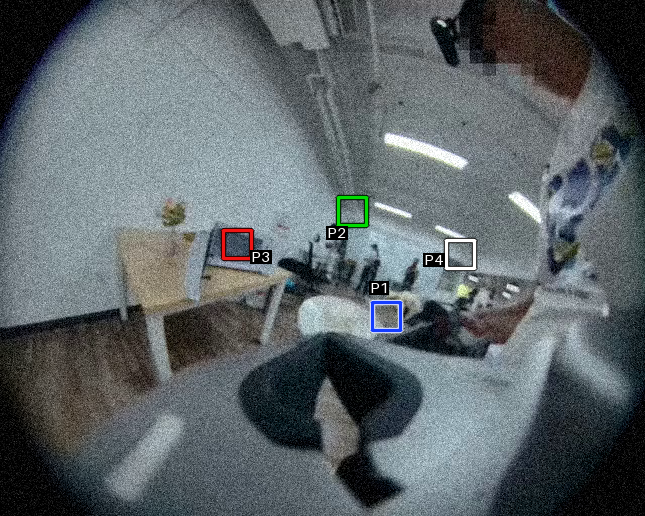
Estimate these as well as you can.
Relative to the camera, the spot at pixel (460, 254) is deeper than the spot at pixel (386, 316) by 5.0 feet.
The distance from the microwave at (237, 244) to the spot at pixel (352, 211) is 17.5 feet.
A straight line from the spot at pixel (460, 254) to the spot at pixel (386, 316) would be 14.0 feet long.
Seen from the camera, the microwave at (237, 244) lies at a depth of 2.8 feet.
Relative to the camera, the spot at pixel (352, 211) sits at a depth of 18.5 feet.
